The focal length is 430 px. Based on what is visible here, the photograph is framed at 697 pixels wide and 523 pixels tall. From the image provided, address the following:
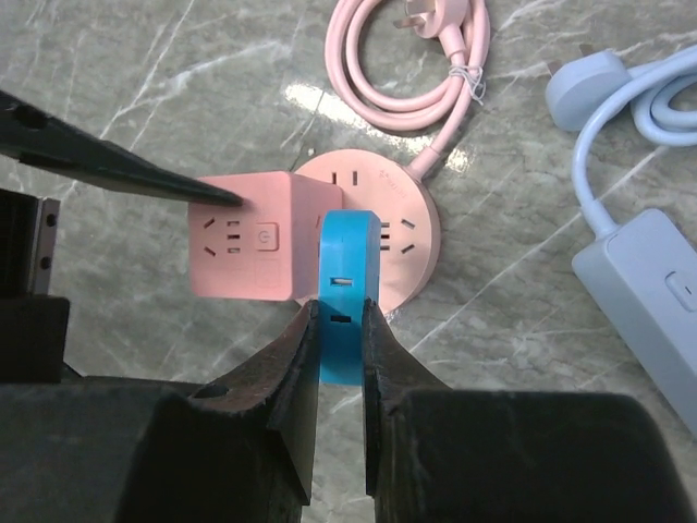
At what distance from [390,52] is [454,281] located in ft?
0.477

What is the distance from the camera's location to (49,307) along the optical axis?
0.194 meters

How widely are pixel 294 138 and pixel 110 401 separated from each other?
0.884 ft

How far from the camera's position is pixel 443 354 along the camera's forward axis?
0.261m

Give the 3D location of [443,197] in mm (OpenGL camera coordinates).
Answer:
(52, 37, -256)

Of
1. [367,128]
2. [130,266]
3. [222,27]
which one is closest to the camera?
[367,128]

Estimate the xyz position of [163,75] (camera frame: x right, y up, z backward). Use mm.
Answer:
(-145, 138, -320)

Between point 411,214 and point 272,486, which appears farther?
point 411,214

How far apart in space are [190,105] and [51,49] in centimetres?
15.6

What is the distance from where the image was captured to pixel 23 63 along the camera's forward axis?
0.370 m

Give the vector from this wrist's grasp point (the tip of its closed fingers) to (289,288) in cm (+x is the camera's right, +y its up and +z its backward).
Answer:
(-2.5, 0.5, -4.4)

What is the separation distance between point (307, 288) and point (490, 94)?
15.3cm

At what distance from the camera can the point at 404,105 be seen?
9.87 inches

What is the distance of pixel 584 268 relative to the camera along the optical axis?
0.670 ft

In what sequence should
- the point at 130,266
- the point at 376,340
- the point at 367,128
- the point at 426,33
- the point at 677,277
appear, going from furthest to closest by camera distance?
the point at 130,266
the point at 367,128
the point at 426,33
the point at 677,277
the point at 376,340

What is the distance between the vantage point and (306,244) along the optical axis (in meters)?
0.204

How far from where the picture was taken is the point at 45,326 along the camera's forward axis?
0.192 metres

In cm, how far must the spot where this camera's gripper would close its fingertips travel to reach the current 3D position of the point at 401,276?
9.3

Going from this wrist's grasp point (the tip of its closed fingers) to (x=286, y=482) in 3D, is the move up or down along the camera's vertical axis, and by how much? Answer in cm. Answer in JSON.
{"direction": "down", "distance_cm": 2.2}

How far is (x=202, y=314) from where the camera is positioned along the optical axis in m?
0.320

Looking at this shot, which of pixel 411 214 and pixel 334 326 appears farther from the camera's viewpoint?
pixel 411 214

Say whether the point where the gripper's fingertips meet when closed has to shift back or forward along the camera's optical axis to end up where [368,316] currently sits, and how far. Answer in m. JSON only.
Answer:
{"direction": "back", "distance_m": 0.022}

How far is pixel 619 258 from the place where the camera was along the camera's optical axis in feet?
0.620

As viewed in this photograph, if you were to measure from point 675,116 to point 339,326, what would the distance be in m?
0.185

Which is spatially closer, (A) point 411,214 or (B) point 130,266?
(A) point 411,214

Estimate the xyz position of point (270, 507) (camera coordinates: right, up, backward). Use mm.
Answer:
(-15, -43, -74)

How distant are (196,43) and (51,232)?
18.4 cm
